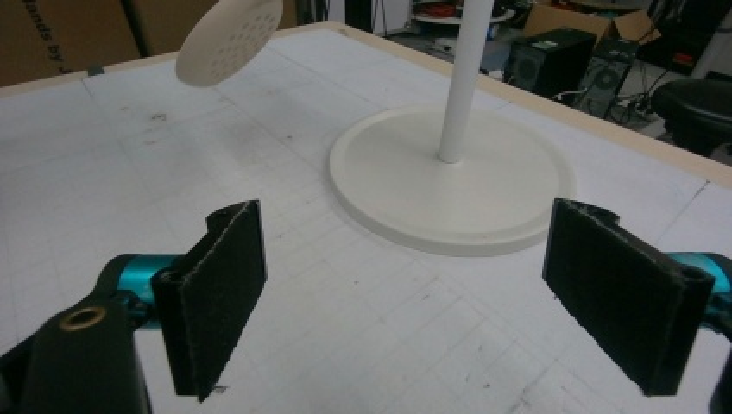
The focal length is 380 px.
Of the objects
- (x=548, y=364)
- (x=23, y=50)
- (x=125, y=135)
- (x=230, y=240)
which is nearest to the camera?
(x=230, y=240)

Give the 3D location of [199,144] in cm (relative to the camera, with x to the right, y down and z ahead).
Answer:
(-16.1, -6.3, 36.5)

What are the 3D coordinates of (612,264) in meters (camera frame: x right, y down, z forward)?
(0.051, 0.012, 0.077)

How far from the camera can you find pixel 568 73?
1.69 meters

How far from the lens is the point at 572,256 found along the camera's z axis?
0.295 ft

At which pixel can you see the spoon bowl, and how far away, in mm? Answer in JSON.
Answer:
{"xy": [228, 40], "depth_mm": 293}

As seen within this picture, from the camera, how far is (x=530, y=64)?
1.61 metres

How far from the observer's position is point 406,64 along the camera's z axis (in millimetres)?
536

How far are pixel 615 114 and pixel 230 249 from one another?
2.22 metres

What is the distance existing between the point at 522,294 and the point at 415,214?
8.5 centimetres

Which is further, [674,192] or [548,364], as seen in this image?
[674,192]

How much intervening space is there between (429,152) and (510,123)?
9.8 cm

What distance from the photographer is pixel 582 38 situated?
5.447 feet

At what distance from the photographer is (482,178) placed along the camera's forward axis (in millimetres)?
299

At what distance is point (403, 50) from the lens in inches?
23.18

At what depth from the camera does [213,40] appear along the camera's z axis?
27.9 centimetres

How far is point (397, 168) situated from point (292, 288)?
135 millimetres

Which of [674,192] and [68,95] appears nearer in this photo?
[674,192]
